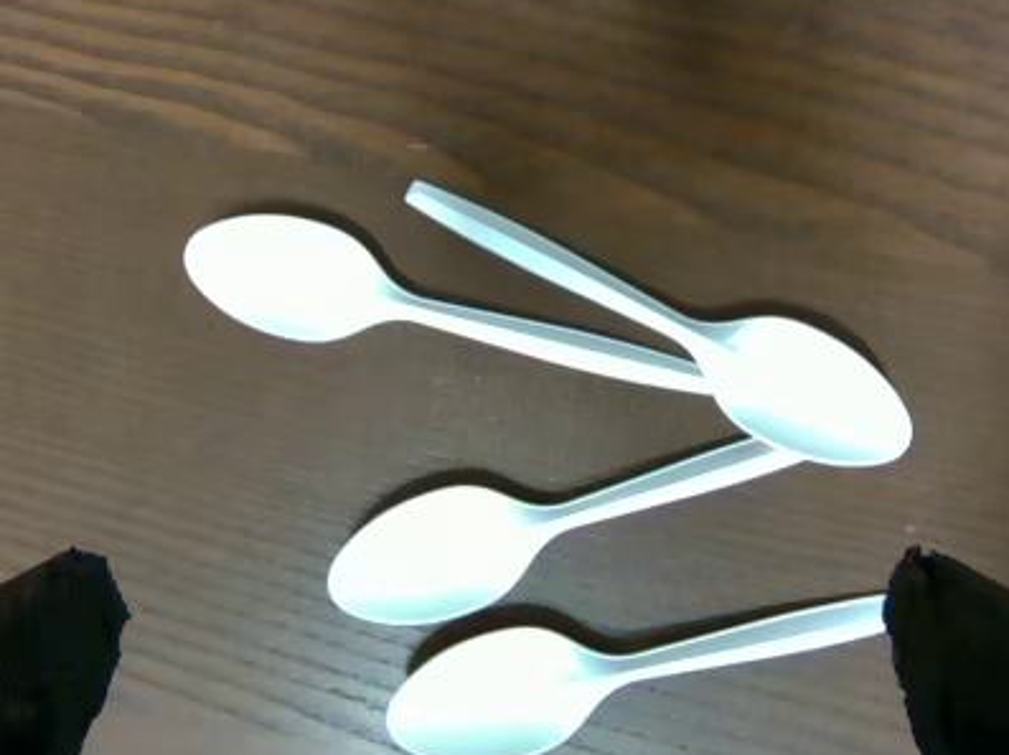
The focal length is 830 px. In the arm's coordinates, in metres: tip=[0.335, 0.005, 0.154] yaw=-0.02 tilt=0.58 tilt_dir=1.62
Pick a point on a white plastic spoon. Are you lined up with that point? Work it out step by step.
White plastic spoon: at (501, 697)
Spot straight below the gripper: (511, 479)
Offset right in the image ≈ -0.002 m
Offset up in the image ≈ -0.064 m
Image right, in the arm's axes = (cos(yaw), sin(yaw)) = (cos(-0.02), sin(-0.02)) = (1.000, -0.020)
Image up, in the arm's axes = (-sin(yaw), cos(yaw)) = (0.020, 1.000)
Move = offset right · image right + offset up · image up = -0.002 · (1.000, -0.020) + (-0.064) · (0.020, 1.000) = (-0.003, -0.064) m
Target = tip + move = (0.335, 0.005) + (-0.003, -0.064) = (0.332, -0.059) m
Distance to move = √((-0.003)² + (-0.064)²) = 0.064 m
Lined up (within 0.02 m)? 0.064 ≥ 0.02, so no
